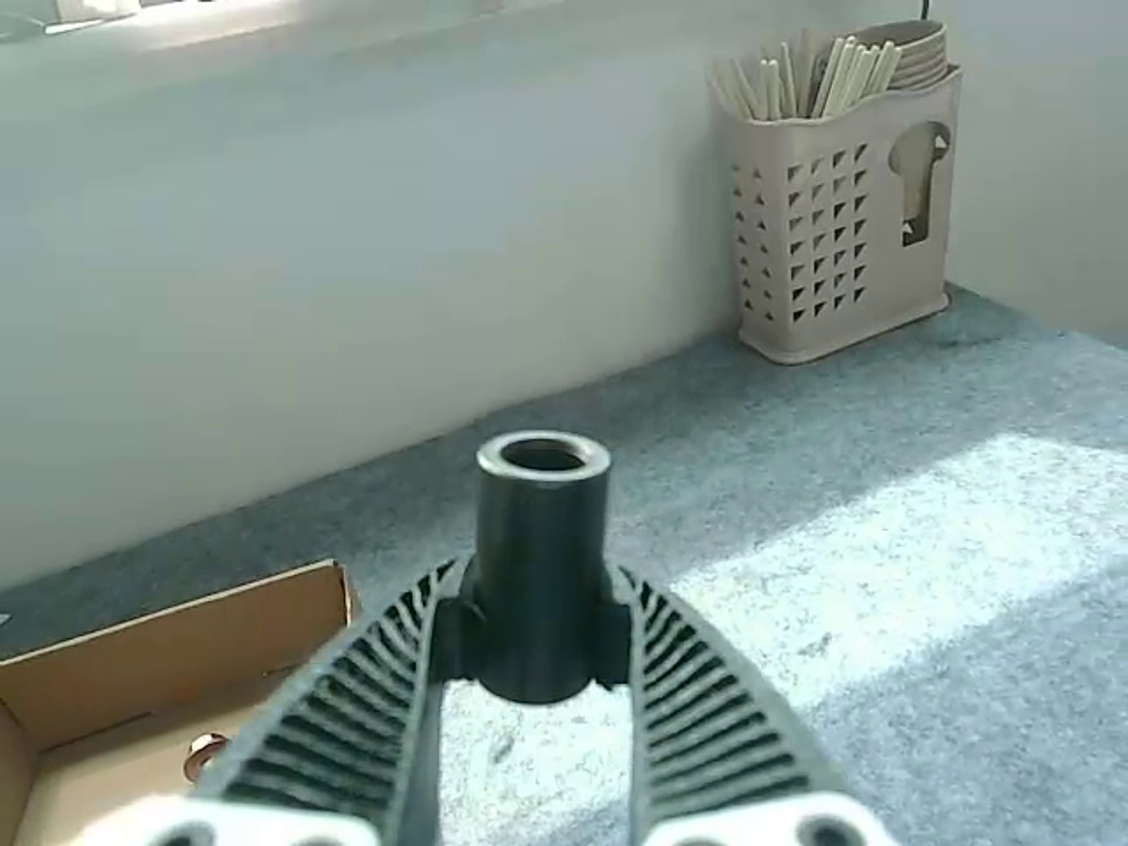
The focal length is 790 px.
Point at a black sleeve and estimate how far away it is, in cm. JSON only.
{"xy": [541, 531], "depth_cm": 10.0}
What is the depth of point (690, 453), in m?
0.473
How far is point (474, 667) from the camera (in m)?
0.111
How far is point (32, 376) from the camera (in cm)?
43.2
